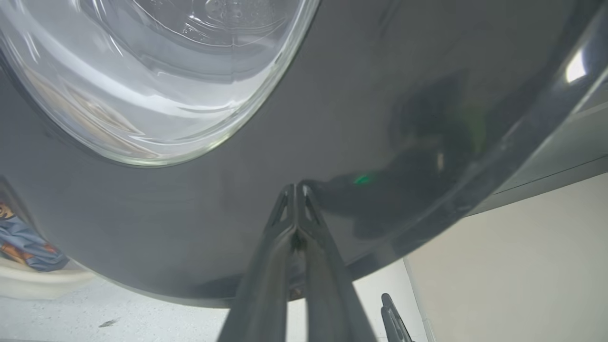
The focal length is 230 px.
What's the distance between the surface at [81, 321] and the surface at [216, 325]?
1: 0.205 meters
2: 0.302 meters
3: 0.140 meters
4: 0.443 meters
2
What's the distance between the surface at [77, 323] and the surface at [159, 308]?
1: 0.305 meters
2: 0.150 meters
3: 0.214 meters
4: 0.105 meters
2
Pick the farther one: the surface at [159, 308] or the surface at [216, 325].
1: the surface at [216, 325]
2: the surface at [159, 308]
1
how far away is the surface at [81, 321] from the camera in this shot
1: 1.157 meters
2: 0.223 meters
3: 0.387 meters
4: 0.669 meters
3
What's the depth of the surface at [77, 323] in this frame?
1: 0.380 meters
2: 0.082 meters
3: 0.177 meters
1
